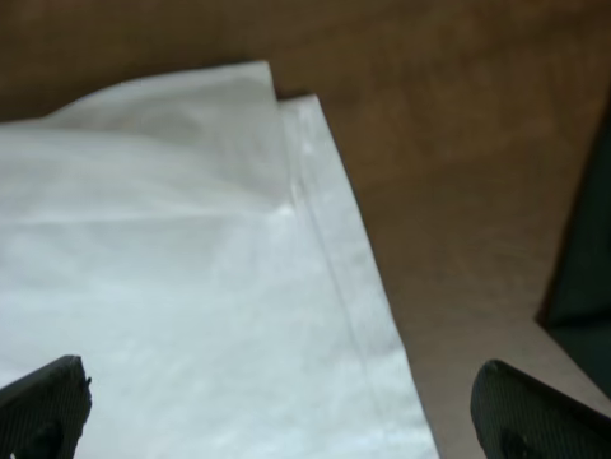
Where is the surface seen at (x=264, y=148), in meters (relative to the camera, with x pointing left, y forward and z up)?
(0.019, 0.188, 0.037)

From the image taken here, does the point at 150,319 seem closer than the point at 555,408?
No

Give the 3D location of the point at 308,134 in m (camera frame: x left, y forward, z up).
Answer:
(-0.001, 0.188, 0.043)

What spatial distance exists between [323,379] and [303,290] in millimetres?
42

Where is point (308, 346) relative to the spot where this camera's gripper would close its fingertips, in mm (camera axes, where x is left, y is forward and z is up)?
(-7, 94, -19)

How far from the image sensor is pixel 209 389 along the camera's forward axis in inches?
7.42

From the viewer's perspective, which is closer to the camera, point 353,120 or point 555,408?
point 555,408

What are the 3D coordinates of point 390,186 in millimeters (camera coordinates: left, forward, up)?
(-38, 189, 19)

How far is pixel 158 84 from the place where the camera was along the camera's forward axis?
187mm

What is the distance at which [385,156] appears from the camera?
7.44 inches

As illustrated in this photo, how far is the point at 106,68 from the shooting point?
0.613ft

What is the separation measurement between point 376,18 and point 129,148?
128 millimetres

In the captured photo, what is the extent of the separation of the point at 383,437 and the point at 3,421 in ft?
0.539

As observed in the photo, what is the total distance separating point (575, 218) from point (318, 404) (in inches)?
5.58

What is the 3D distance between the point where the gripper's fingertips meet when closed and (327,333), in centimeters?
9.6

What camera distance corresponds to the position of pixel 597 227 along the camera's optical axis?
0.618 ft

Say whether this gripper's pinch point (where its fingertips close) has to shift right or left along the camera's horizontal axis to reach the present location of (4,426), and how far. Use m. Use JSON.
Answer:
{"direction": "left", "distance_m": 0.043}

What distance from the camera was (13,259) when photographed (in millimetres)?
187

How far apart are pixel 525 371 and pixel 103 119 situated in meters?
0.224

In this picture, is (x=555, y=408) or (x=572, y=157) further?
(x=572, y=157)

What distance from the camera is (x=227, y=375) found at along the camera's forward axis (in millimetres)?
188

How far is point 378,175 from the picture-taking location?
0.620ft

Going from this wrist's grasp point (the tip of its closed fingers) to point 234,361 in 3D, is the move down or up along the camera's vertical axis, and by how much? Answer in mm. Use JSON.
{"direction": "down", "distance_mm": 26}

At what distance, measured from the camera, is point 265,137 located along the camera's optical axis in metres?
0.188

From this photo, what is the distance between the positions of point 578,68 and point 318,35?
11.7 centimetres
